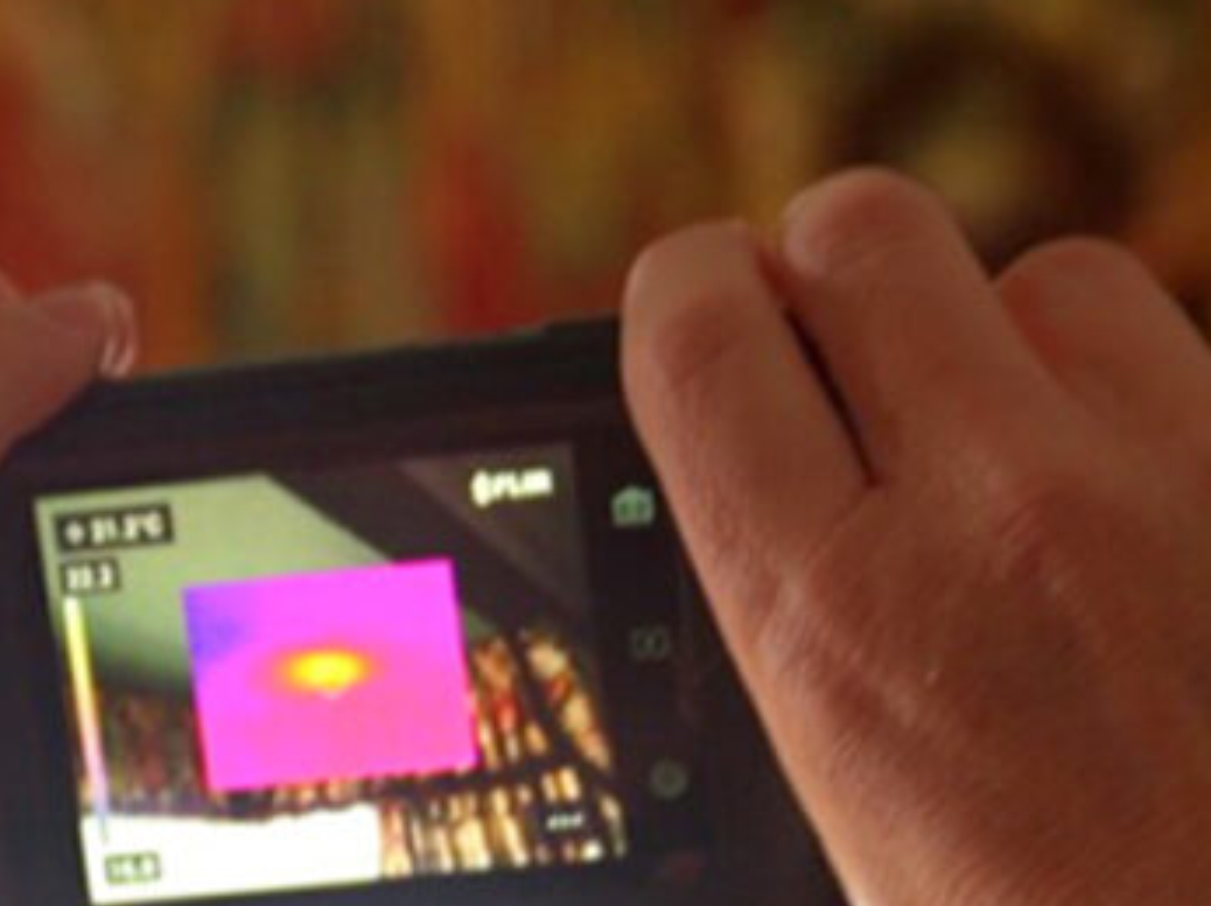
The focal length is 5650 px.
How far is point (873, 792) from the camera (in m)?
0.634
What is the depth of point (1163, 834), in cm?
60.3
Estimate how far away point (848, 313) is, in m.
0.658
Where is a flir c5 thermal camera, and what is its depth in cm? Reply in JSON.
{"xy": [355, 687], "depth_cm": 77.8}
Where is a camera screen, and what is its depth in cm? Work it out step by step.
Position in the image: (334, 673)
Edge pixels: (71, 687), (593, 659)
Apparent size = √((593 - 71)² + (687 - 659)²) = 523 px
Actual size ≈ 7.2 cm
Distance = focal length · actual size / apparent size = 5650 · 7.2 / 523 = 77.8 cm
